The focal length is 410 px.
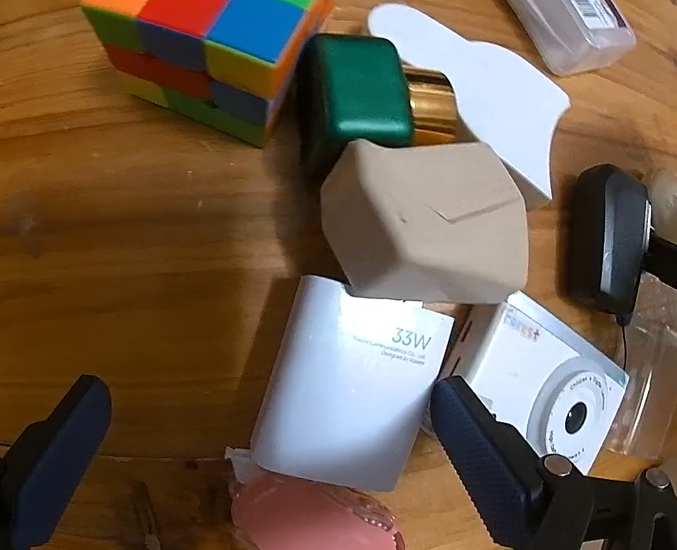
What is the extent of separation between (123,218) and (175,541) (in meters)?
0.111

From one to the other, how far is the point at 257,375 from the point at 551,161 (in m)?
0.142

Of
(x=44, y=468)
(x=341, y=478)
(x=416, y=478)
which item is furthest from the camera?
(x=416, y=478)

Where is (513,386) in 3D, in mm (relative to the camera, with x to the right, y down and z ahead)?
(59, 36, 122)

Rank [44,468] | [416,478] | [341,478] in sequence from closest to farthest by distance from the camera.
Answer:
[44,468] → [341,478] → [416,478]

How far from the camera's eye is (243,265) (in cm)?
11.9

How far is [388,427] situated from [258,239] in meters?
0.066

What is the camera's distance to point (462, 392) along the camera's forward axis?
0.102m

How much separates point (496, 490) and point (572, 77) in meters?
0.183

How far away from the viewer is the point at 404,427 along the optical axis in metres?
0.107

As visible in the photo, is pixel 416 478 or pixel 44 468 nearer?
pixel 44 468

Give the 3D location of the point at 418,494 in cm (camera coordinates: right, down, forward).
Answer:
(3.2, 7.9, 13.1)

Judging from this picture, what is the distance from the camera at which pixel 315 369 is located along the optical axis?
0.101m

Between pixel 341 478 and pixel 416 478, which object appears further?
pixel 416 478

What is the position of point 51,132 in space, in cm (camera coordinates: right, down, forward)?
(-9.3, -4.8, 10.4)

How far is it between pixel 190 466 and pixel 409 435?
6.8 centimetres

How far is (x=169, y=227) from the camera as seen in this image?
0.113m

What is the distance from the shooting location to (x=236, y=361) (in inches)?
4.61

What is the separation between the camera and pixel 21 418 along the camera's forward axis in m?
0.099

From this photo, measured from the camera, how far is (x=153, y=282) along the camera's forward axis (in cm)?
11.2

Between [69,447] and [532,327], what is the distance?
13.6 centimetres

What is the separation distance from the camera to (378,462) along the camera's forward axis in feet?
0.343

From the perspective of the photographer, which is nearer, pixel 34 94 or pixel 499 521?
pixel 499 521
